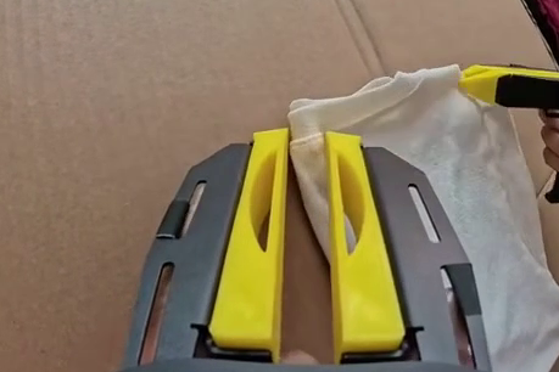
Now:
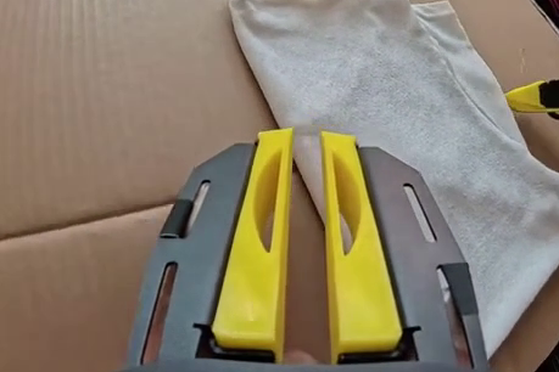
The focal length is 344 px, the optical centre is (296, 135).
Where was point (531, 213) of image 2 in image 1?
[539, 332]
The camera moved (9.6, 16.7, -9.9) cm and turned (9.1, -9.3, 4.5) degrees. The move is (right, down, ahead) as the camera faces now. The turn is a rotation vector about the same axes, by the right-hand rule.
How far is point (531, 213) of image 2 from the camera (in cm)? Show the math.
Same point in image 1: (539, 332)
Lens distortion: too large to triangulate
Estimated depth ≈ 31.7 cm
